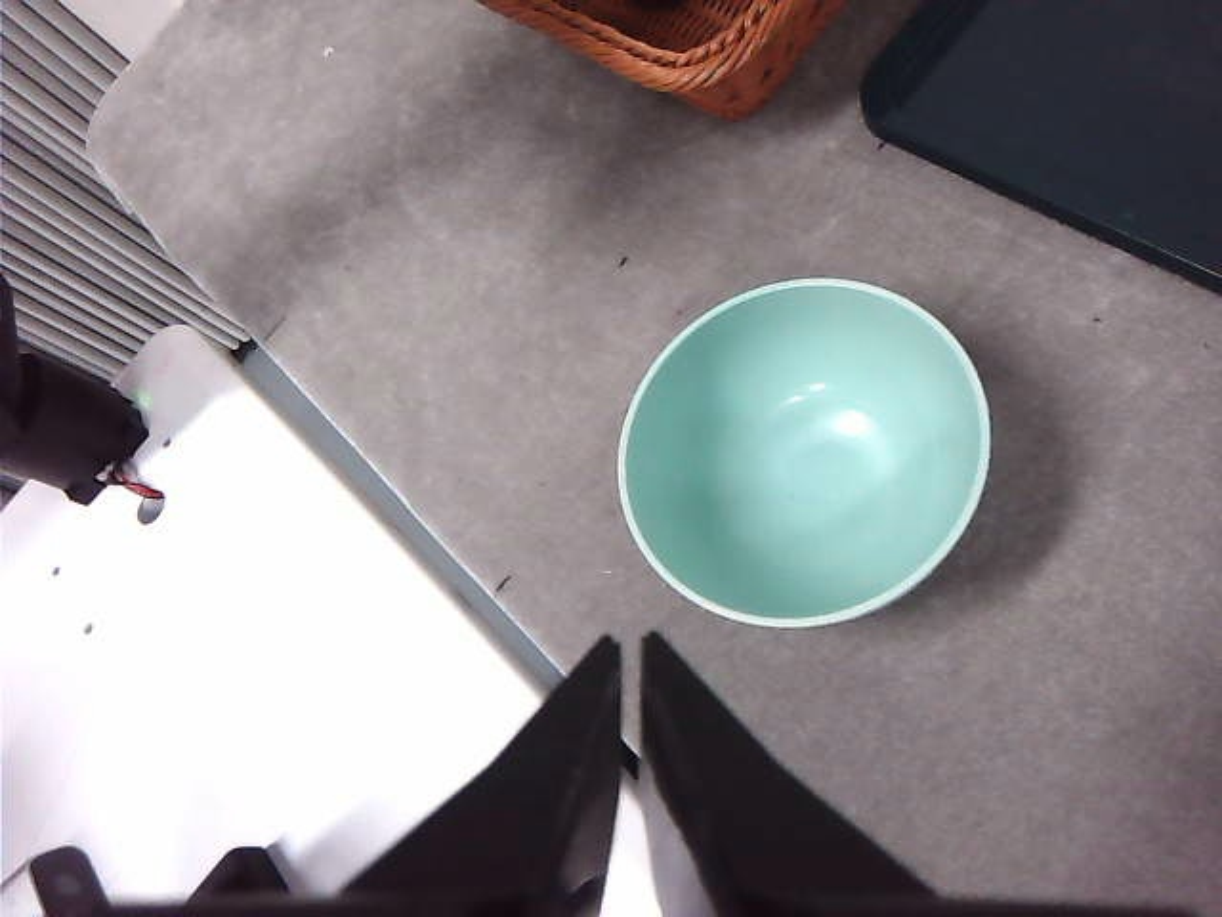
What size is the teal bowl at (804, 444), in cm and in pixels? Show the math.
Physical size ≈ 12.9 cm
Opposite edges: (619, 452), (988, 452)
Size in pixels = 988 - 619 = 369 px
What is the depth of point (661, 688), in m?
0.102
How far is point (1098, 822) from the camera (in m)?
0.256
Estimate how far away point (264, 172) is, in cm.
53.2
